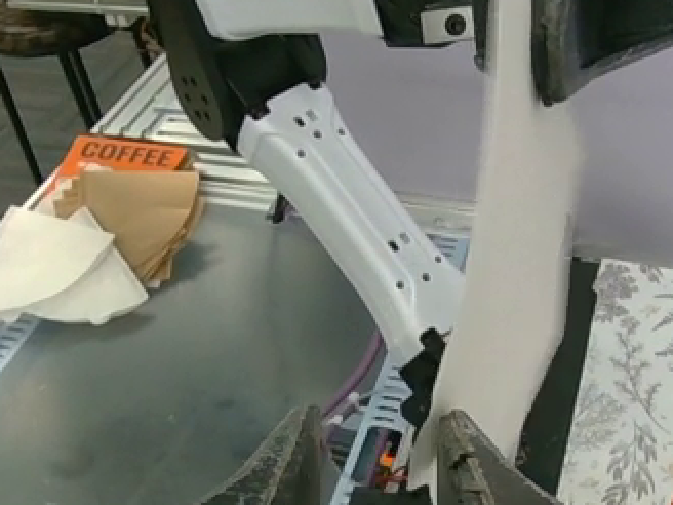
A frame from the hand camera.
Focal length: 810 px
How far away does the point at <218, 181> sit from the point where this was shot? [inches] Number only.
36.1
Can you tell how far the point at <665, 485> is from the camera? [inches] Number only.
22.7
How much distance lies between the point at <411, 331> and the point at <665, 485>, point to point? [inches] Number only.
9.6
